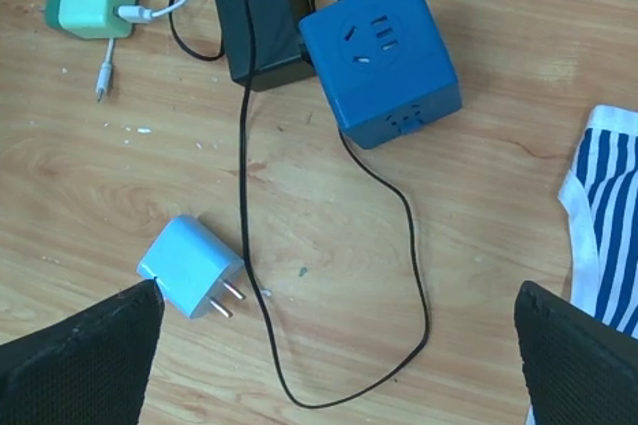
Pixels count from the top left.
> With a horizontal ruler's zero at the left edge of the photo, which has the larger reading, the light-blue plug or the blue cube socket?
the blue cube socket
> Counting objects from the left edge of the photo, would the light-blue plug be counted before the blue cube socket?
yes
> After mirroring the image top-to-bottom, which would appear higher, the light-blue plug or the blue cube socket?
the light-blue plug
